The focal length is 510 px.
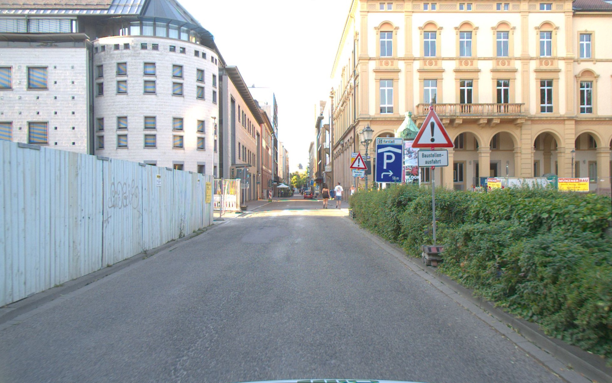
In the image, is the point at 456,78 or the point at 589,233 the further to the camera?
the point at 456,78

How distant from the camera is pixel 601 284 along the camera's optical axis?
14.4 feet

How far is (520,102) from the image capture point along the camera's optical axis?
149 feet

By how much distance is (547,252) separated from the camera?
17.9ft

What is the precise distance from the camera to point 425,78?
45.2 m

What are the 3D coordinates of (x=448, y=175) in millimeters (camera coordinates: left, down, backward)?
(-12039, -1069, -45256)

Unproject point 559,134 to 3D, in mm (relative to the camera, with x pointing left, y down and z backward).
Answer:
(-21931, -4555, -45442)

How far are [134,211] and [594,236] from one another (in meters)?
9.02

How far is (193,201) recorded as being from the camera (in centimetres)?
1767

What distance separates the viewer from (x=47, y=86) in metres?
35.6

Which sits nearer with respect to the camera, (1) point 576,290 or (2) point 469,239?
(1) point 576,290

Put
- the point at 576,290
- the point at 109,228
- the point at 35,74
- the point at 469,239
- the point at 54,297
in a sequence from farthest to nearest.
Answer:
the point at 35,74 > the point at 109,228 > the point at 469,239 > the point at 54,297 > the point at 576,290

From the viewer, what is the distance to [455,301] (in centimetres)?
738

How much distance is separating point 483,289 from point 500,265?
0.58 m

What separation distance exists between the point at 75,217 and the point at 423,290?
575cm

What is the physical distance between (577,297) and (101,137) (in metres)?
36.8

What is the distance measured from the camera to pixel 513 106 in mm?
44411

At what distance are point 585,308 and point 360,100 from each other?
41.2m

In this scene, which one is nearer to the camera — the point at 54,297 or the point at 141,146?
the point at 54,297

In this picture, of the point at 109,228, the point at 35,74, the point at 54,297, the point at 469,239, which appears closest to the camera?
the point at 54,297

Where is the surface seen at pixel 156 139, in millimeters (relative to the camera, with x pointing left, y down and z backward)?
(10995, -3283, -36537)

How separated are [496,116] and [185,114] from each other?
2585cm

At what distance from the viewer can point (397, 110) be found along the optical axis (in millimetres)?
45109
